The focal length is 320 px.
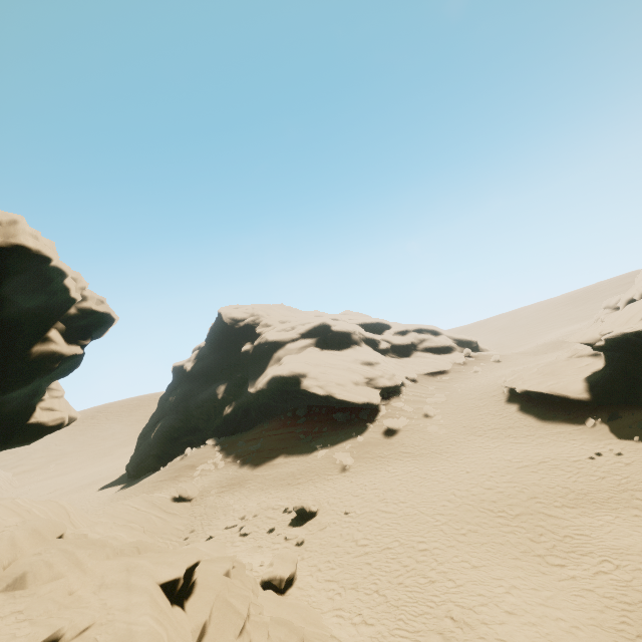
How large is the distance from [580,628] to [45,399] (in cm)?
1991

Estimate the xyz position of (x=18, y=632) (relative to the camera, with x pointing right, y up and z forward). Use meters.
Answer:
(-5.19, -5.35, 5.51)

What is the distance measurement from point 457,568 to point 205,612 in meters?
9.59

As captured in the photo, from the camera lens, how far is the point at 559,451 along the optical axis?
61.7ft

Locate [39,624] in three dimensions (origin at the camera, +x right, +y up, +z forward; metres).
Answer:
(-4.98, -5.37, 5.68)

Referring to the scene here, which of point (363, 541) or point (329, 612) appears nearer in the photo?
point (329, 612)

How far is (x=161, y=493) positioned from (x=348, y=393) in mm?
20088

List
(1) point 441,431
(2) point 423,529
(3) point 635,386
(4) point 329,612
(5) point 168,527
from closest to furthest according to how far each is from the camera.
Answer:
(4) point 329,612
(2) point 423,529
(3) point 635,386
(5) point 168,527
(1) point 441,431

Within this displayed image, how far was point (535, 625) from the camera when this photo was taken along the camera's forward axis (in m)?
9.45

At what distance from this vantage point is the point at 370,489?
20172 millimetres

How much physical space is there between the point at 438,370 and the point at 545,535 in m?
28.1

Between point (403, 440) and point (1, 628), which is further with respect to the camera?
point (403, 440)

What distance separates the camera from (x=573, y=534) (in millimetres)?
13047

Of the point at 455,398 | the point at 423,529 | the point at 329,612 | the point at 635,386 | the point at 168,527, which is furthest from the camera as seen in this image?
the point at 455,398

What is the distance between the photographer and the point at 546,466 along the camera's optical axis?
17.7m

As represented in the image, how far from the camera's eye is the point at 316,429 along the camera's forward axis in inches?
1230

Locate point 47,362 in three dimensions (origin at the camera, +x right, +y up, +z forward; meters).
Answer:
(-9.29, -1.42, 10.91)

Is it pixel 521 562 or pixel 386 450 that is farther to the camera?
pixel 386 450

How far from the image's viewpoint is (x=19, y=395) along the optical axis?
11.2 m

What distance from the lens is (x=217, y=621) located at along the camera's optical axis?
7.64 m

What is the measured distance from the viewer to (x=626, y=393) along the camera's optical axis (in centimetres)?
1964

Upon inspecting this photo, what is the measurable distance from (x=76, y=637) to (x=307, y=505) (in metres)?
14.6

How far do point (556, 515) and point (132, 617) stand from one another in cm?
1648
